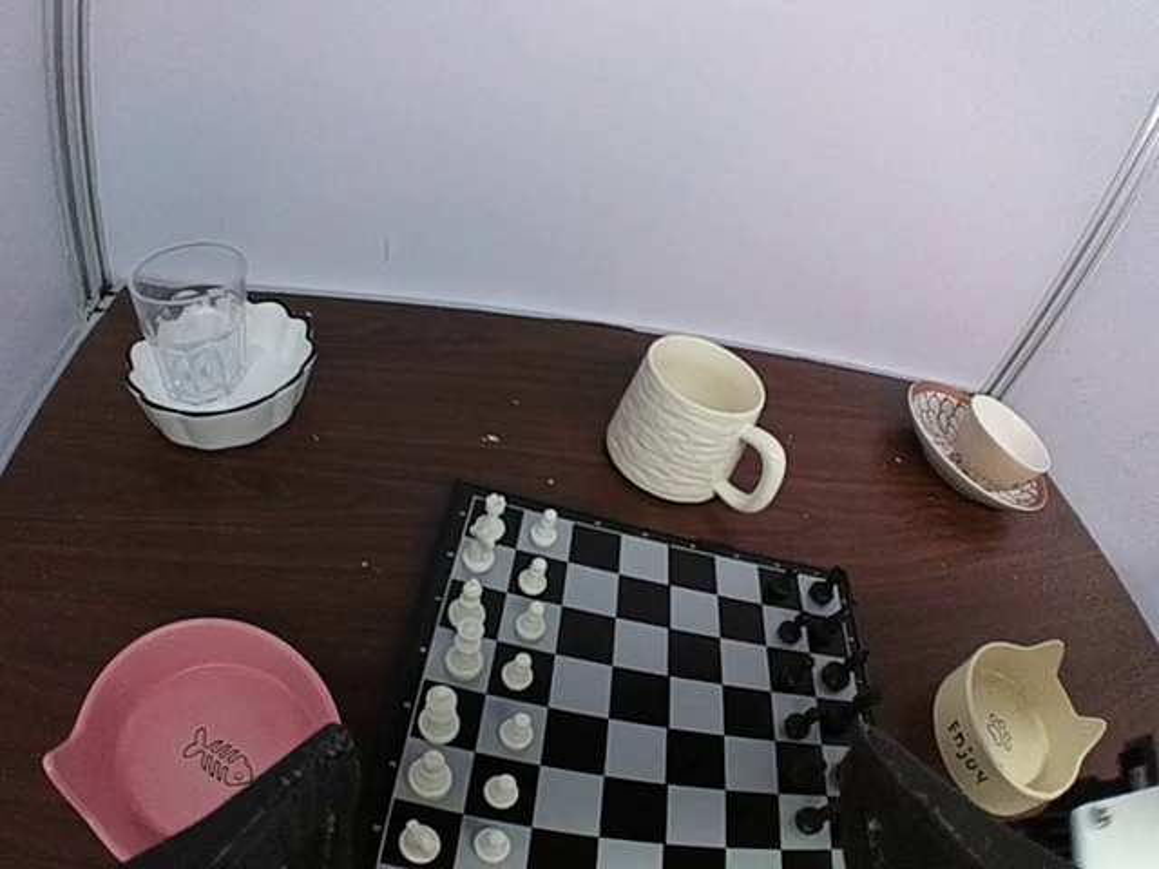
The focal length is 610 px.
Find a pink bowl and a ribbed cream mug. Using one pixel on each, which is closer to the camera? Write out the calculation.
Pink bowl: pixel (174, 750), depth: about 21.4 cm
Ribbed cream mug: pixel (699, 420), depth: about 39.3 cm
Depths: 21.4 < 39.3
Closer to the camera: pink bowl
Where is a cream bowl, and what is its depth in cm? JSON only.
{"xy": [1016, 726], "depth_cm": 35.0}
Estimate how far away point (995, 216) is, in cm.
61.1
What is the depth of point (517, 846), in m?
0.231
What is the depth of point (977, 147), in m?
0.543
